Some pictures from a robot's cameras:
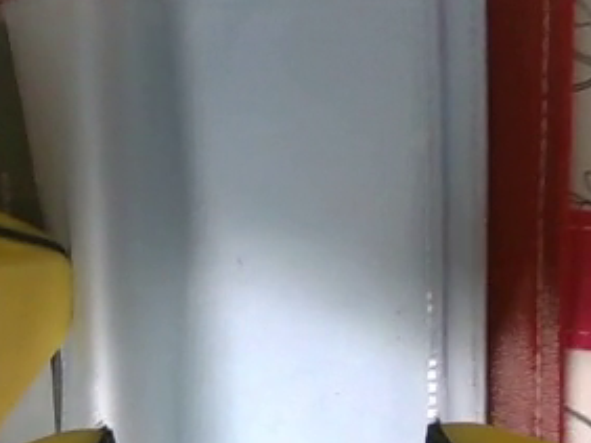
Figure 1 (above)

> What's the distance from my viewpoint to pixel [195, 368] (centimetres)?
14.9
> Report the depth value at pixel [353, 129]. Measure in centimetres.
13.0
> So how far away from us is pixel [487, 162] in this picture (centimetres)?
12.8
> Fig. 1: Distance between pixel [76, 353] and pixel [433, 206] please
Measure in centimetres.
6.7
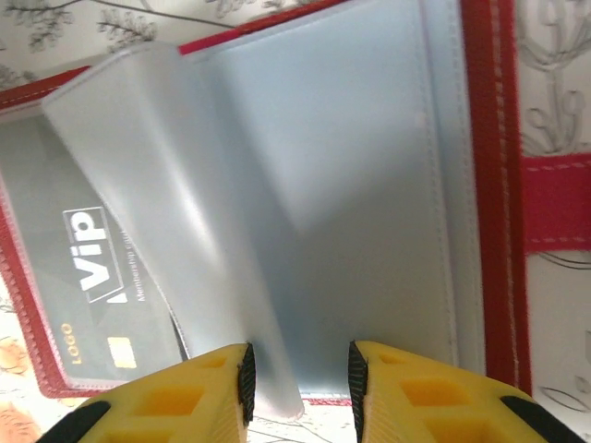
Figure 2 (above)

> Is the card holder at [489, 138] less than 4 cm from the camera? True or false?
false
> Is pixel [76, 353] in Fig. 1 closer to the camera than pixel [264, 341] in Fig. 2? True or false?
false
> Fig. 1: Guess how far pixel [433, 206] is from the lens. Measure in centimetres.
12.8
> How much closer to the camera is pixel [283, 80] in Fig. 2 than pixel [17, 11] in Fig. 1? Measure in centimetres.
5.1
